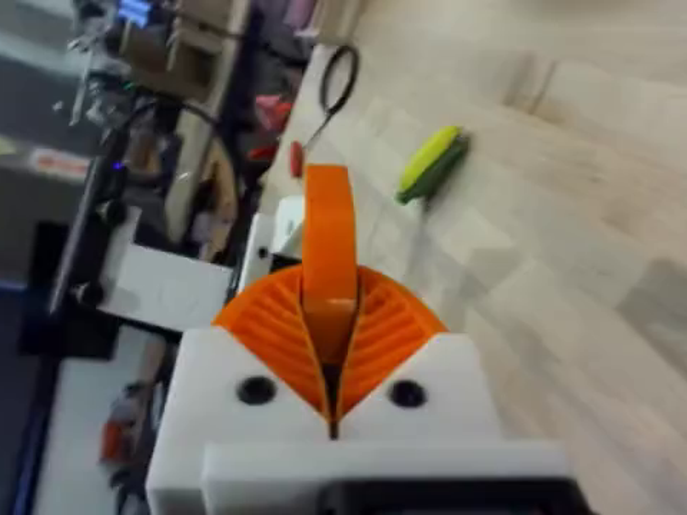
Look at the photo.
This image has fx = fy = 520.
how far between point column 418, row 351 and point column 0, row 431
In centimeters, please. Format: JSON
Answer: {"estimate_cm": 251.3}
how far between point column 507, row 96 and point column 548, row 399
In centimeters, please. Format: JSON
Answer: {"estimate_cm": 25.9}
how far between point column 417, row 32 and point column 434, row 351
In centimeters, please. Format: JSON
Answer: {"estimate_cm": 55.8}
